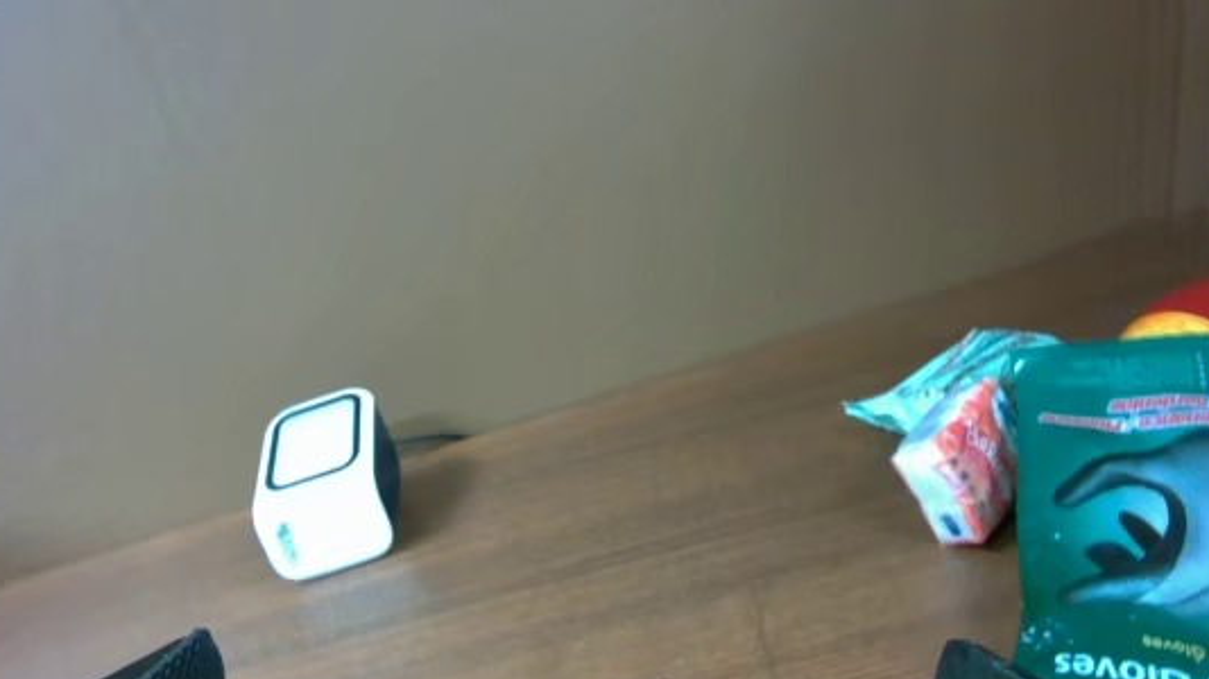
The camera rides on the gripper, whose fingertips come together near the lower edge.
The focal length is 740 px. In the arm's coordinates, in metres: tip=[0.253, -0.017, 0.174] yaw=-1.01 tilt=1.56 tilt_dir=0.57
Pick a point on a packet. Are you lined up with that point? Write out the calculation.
Packet: pixel (1160, 419)
Where the gripper would land if lowered straight down: below the picture
Offset right in the picture ≈ 0.219 m
Offset up in the picture ≈ 0.214 m
Picture right, in the arm's axes = (cos(yaw), sin(yaw)) = (cos(-1.01), sin(-1.01)) = (0.532, -0.847)
Picture up, in the arm's axes = (-sin(yaw), cos(yaw)) = (0.847, 0.532)
Move = offset right × picture right + offset up × picture up = 0.219 × (0.532, -0.847) + 0.214 × (0.847, 0.532) = (0.298, -0.072) m
Target = tip + move = (0.253, -0.017) + (0.298, -0.072) = (0.551, -0.089) m
Distance to move = √(0.298² + (-0.072)²) = 0.307 m
Lined up (within 0.02 m)? 0.307 ≥ 0.02, so no
